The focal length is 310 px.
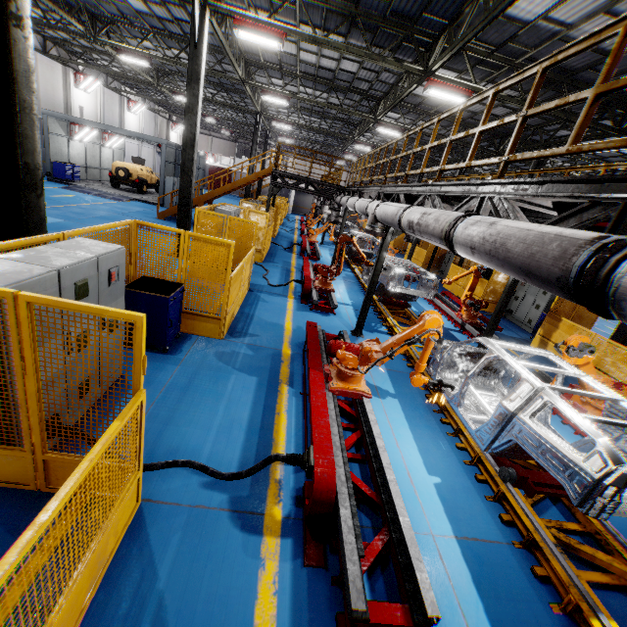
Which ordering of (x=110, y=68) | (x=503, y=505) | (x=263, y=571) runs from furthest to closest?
(x=110, y=68) → (x=503, y=505) → (x=263, y=571)

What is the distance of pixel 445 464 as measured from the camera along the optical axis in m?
5.08

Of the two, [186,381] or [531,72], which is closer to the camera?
[531,72]

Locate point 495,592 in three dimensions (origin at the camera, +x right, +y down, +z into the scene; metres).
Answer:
(1.99, 3.05, 3.43)

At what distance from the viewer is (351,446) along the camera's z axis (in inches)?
191

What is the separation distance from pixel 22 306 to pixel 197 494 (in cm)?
266

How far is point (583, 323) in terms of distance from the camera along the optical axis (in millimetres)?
11961

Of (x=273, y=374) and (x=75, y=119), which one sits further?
(x=75, y=119)

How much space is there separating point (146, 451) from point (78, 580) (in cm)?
179

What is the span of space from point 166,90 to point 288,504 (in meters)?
30.7

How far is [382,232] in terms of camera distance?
8000mm

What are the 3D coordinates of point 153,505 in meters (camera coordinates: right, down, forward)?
(-1.77, 2.11, 3.46)

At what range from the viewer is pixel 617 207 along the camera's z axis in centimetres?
240

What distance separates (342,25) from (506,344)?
11.3 m

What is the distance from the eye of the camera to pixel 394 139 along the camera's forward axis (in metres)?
9.35

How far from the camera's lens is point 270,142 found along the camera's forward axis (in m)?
49.8

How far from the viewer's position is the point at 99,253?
13.2ft

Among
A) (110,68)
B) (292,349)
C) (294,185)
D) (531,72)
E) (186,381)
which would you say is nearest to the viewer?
(531,72)

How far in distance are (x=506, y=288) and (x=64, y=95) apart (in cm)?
3358

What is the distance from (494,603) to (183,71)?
29443mm

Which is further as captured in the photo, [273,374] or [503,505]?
[273,374]

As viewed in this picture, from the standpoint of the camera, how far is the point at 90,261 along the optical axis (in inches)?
149

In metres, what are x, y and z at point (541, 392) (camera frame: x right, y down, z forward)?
(3.05, 1.06, 4.20)
